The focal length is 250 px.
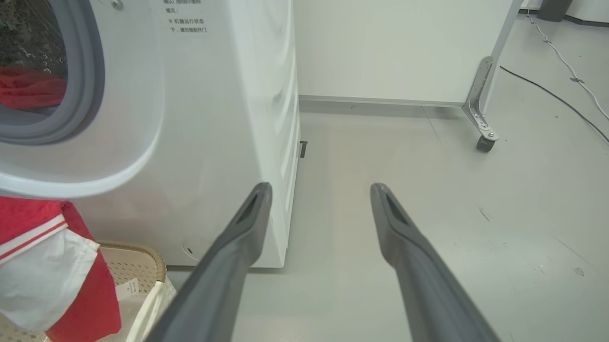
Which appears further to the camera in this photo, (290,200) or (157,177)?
(290,200)

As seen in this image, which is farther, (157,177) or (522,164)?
(522,164)

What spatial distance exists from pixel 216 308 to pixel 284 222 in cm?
40.9

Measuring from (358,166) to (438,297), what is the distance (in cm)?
67.4

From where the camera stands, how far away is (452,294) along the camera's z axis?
0.062m

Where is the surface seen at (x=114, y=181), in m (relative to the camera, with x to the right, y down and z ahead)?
(-0.242, 0.013, 0.324)

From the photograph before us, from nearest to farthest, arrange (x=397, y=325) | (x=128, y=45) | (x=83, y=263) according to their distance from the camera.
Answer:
1. (x=128, y=45)
2. (x=83, y=263)
3. (x=397, y=325)

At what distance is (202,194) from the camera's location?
1.077 feet

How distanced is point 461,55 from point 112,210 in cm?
89.7

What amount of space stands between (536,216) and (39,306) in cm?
89.0

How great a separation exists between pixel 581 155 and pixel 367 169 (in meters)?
0.685

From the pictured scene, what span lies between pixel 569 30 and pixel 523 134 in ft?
6.307

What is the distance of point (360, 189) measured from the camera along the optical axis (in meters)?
0.652

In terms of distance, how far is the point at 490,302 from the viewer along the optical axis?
0.429 m

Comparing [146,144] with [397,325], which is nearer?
[146,144]

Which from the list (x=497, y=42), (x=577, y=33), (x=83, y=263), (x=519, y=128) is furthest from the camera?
(x=577, y=33)

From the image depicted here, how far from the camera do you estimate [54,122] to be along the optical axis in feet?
0.921

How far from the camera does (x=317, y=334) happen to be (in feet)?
1.307

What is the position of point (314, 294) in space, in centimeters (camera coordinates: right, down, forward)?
(1.7, 22.5, 44.9)

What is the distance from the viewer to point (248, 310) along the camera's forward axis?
43.0 centimetres

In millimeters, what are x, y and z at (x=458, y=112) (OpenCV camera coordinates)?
(569, -220, 937)

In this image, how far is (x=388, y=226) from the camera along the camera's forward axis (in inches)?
3.54

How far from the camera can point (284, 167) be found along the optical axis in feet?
1.536
